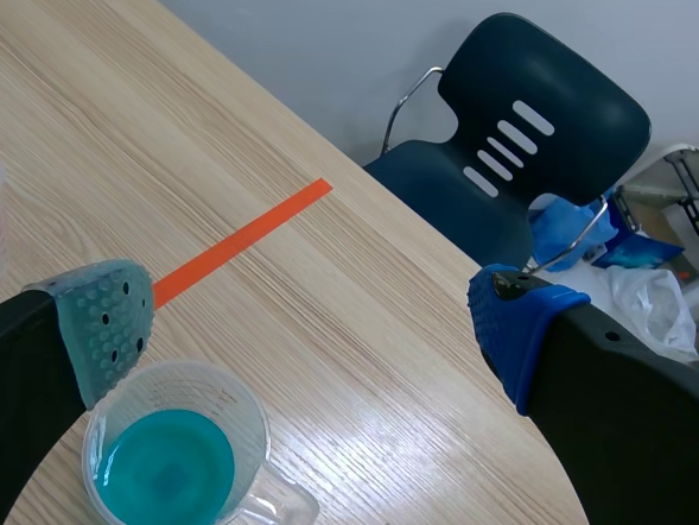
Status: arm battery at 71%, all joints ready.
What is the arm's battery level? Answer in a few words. 71%
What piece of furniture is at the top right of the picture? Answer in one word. Chair
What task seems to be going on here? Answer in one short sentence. A gripper seems to be reaching toward a measuring cup of liquid on a table.
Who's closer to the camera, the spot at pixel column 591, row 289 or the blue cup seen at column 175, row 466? blue cup seen at column 175, row 466
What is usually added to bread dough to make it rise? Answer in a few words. Yeast
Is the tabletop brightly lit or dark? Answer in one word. Bright
